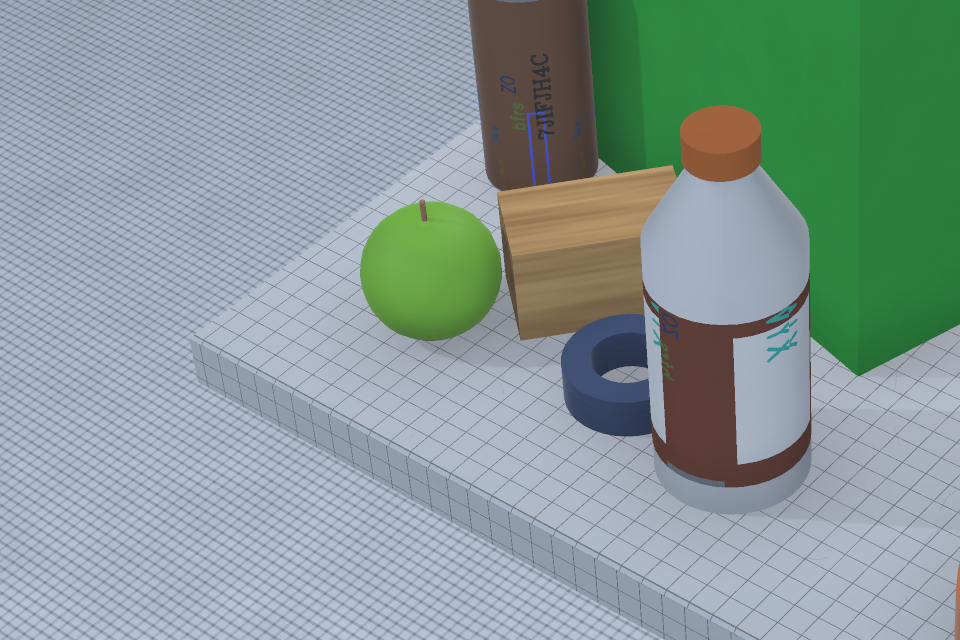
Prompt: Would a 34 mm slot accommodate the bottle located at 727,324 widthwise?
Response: No.

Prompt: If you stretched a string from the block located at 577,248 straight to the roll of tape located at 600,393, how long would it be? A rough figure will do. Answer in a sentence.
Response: The distance from the block located at 577,248 to the roll of tape located at 600,393 is 69 mm.

